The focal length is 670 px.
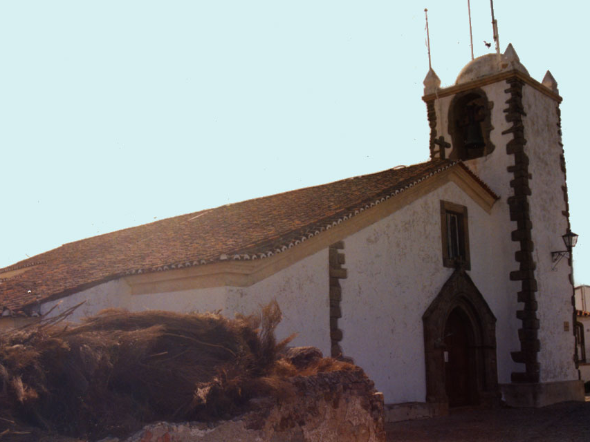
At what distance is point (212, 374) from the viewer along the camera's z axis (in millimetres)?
4498

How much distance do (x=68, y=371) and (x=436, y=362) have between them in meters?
10.9

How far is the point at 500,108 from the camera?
16847 millimetres

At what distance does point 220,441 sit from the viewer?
4.20 meters

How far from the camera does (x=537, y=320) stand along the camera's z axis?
16.1 meters

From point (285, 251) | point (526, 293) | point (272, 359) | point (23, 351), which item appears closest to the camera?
point (23, 351)

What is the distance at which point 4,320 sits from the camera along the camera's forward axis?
12.7 meters

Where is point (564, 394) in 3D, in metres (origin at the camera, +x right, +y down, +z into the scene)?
(6.84, 4.40, 16.90)

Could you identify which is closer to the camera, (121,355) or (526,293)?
(121,355)

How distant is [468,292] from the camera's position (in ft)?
49.3

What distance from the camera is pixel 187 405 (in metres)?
4.21

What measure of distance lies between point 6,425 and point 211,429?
4.05 ft

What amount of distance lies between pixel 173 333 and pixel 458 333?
1171cm

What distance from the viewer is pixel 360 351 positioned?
12090 mm

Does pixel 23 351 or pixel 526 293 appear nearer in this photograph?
pixel 23 351

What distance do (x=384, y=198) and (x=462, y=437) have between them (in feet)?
14.7

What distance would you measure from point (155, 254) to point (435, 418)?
6549mm

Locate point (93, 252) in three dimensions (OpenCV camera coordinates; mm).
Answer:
(-5538, 867, 18277)

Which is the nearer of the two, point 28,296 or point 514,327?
point 28,296

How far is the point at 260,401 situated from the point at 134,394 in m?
0.92

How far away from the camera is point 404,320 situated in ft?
43.2

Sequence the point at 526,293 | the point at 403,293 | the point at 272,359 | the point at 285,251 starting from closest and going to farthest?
the point at 272,359 < the point at 285,251 < the point at 403,293 < the point at 526,293

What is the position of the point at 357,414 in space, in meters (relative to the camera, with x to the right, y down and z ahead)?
(0.52, 1.60, 5.49)
